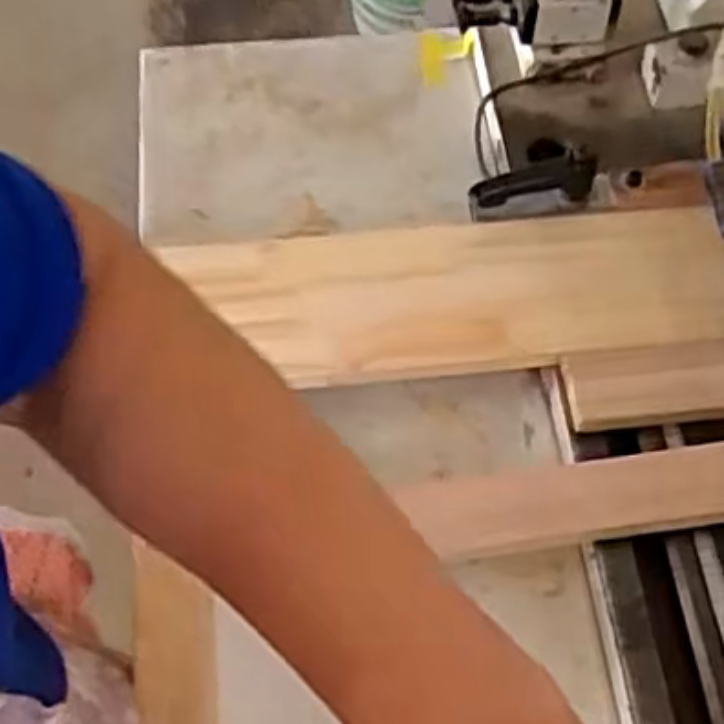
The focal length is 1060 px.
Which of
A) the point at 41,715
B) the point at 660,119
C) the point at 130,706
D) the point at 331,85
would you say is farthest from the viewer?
the point at 331,85

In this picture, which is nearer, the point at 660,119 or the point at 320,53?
the point at 660,119

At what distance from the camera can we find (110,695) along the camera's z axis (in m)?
0.50

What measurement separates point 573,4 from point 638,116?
0.09 metres

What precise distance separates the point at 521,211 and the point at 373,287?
10.6cm

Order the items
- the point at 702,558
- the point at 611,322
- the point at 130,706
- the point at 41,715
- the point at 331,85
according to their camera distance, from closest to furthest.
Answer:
the point at 41,715 < the point at 130,706 < the point at 702,558 < the point at 611,322 < the point at 331,85

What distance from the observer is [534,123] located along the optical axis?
717 mm

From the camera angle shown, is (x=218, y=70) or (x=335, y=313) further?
(x=218, y=70)

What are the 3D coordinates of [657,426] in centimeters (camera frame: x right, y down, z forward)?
(16.8, 3.7, 59.3)

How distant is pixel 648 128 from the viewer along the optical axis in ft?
2.30

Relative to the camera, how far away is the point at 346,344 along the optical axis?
613mm

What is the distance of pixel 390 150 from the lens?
737mm

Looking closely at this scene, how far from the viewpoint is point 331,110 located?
29.88 inches

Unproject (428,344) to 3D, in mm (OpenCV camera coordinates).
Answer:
(39, -10, 607)

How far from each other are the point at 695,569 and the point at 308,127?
400 millimetres

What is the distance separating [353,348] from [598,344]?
14.2 cm

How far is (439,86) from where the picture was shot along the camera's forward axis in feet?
2.50

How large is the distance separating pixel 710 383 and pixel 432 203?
0.22 meters

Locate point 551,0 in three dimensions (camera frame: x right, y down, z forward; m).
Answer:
(0.125, -0.236, 0.695)

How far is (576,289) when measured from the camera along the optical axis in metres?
0.63

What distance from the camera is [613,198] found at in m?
0.66

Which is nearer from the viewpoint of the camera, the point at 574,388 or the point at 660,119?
the point at 574,388

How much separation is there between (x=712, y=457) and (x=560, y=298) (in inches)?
5.29
